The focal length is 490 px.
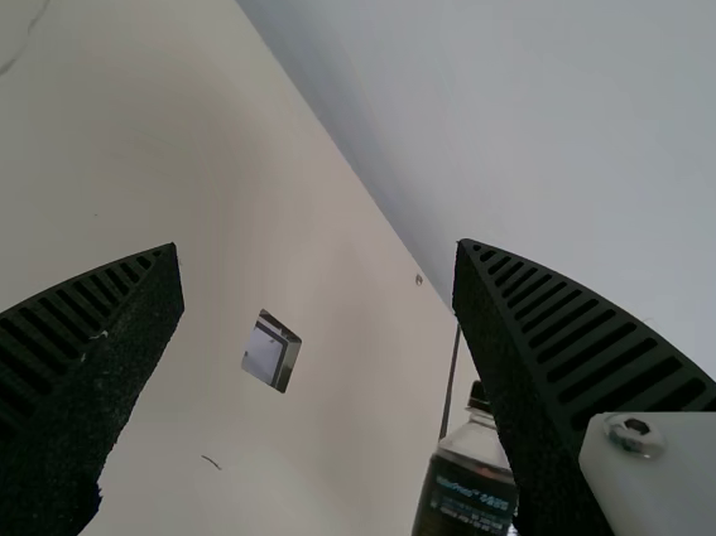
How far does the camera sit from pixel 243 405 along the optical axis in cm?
37.6

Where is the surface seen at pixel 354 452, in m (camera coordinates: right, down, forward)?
(-0.004, 0.185, 0.500)

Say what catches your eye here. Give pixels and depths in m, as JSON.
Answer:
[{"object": "small metal-edged rectangle", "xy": [273, 352], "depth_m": 0.404}]

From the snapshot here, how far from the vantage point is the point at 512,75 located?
41.7cm

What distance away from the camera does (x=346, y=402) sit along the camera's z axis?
49.0 cm

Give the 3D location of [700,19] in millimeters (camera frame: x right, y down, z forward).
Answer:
(246, -179, 350)

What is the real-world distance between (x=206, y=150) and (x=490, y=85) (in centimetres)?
25.1

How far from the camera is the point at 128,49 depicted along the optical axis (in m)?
0.296

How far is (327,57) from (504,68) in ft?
0.506

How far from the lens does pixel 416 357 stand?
61.3 centimetres

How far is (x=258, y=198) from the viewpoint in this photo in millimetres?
390

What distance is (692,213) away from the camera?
0.495 meters

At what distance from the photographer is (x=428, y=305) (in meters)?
0.645

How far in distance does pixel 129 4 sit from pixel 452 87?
0.267 meters

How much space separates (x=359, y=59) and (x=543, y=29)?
153 millimetres

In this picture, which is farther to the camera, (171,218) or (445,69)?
(445,69)

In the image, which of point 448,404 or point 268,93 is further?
point 448,404

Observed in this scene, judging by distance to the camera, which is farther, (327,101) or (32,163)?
(327,101)
